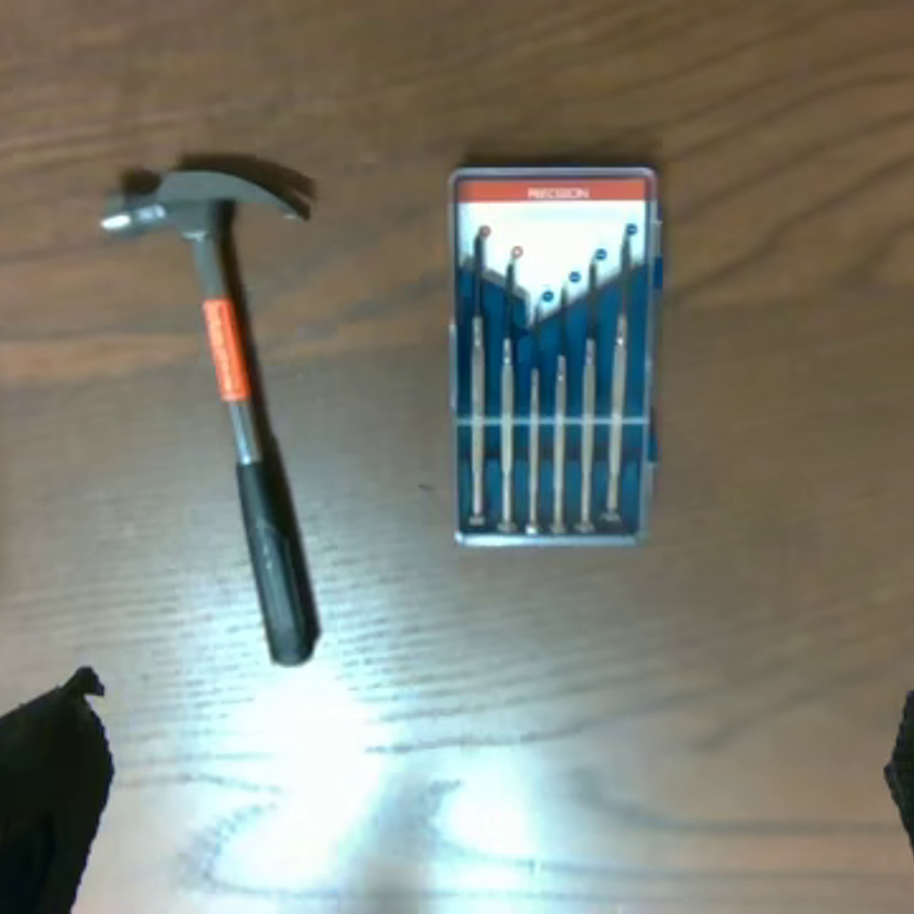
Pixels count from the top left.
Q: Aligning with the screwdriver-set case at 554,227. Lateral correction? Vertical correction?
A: 0.8 inches right and 0.9 inches up should do it.
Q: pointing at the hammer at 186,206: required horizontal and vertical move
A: The offset is 4.1 inches left and 1.3 inches up.
